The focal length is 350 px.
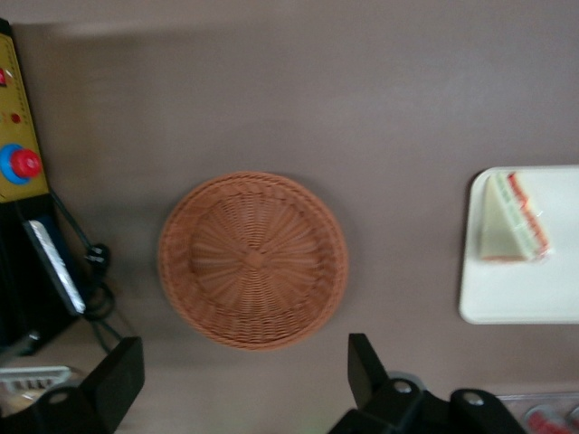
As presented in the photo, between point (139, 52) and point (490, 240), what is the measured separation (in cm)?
62.9

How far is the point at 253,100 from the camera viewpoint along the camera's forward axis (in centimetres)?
54.0

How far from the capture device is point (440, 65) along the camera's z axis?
1.698 feet

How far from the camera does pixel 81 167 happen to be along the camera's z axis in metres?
0.574

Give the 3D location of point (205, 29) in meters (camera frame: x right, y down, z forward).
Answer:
(-0.128, -0.287, 0.520)

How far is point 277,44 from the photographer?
0.520 meters

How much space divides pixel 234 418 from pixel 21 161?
57.3cm

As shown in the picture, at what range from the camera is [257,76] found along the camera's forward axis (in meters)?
0.531

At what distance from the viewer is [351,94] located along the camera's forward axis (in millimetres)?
532

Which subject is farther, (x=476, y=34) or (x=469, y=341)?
(x=469, y=341)

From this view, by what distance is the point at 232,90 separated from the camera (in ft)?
1.763

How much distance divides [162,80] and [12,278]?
0.355 m

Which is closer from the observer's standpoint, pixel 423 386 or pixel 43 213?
pixel 43 213

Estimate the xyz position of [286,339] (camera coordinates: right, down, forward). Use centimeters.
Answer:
(-0.9, 19.3, 57.4)

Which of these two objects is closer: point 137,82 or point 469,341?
point 137,82

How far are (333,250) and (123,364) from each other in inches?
17.06

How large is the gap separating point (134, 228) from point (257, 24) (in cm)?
38.0

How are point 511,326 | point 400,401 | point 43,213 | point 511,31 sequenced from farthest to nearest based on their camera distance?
point 511,326 > point 43,213 > point 511,31 > point 400,401

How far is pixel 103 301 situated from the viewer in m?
0.618

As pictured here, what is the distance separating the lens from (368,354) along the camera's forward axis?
12.6 cm

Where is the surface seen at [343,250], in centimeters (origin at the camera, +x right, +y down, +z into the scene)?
(7.8, 4.3, 53.2)

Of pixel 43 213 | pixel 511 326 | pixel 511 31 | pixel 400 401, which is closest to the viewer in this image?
pixel 400 401

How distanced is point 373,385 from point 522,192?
1.838 feet
